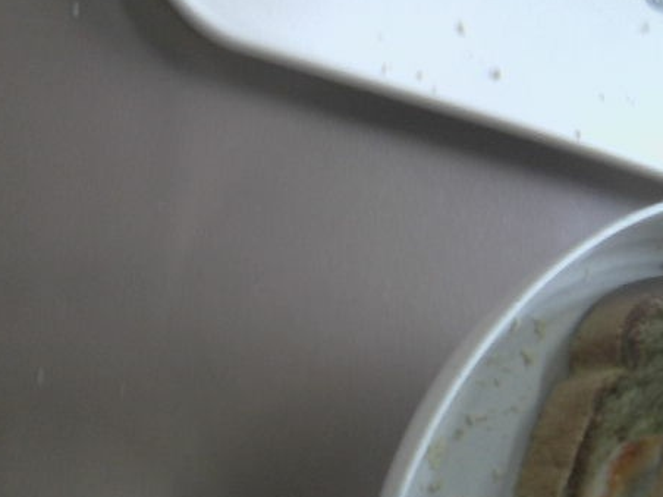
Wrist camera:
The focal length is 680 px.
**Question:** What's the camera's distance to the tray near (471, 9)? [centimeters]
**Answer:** 24.7 centimeters

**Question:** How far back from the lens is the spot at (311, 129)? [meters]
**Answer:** 0.221 meters

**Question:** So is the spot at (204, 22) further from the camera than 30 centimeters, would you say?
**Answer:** No

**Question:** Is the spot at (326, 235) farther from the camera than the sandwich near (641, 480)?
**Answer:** Yes

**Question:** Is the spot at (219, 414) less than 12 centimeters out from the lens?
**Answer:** No

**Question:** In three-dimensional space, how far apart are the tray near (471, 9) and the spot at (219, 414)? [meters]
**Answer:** 0.164 meters

